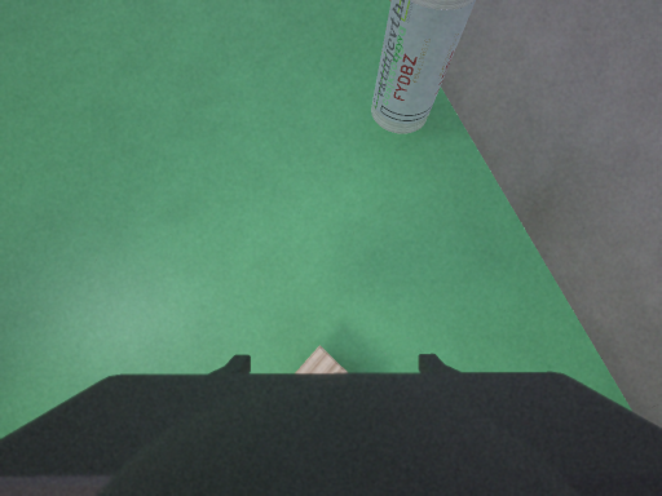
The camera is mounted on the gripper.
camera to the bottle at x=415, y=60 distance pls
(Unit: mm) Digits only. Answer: 271
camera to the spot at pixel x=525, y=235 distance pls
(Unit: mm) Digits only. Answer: 304
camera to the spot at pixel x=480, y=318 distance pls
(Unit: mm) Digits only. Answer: 270
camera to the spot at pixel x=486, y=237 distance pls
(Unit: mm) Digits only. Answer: 302
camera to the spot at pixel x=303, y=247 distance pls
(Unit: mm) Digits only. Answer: 292
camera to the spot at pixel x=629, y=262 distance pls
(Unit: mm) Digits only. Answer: 477
